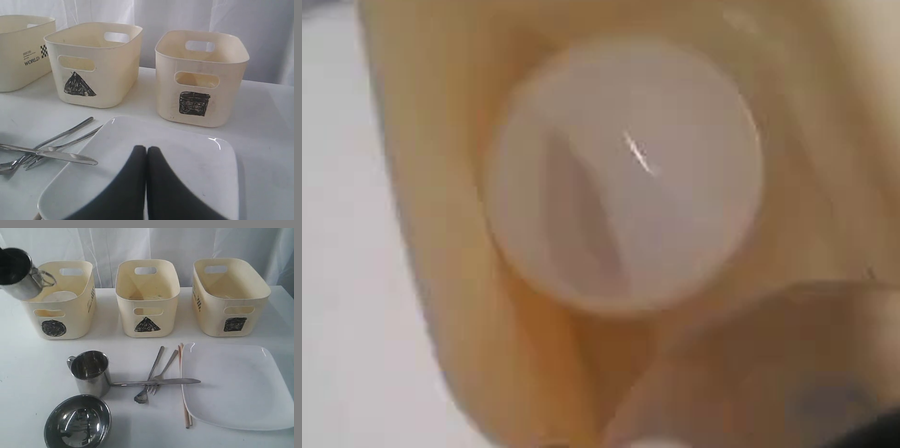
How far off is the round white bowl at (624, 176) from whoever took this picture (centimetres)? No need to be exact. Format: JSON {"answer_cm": 41}
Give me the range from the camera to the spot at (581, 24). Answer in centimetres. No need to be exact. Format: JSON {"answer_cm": 45}
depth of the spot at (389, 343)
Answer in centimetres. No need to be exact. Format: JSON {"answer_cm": 43}
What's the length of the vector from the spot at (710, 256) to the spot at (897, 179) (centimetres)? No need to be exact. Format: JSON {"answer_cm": 8}
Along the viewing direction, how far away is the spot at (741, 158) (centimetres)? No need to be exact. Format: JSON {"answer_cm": 41}
